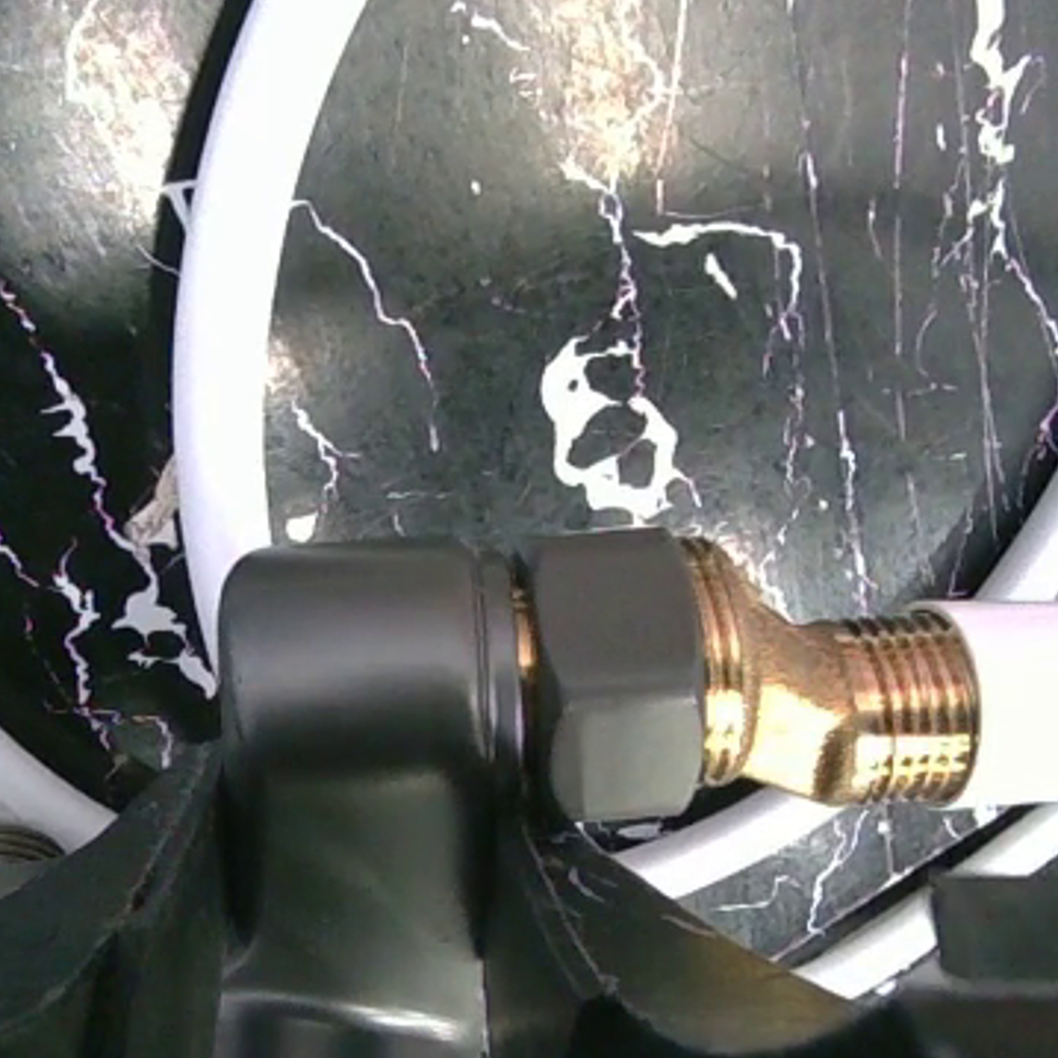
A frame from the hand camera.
Physically, the grey nut is about 2.7 cm in length.
The z-distance from the camera to the grey nut is 10.7 cm.
The width of the grey nut is 1.5 cm.
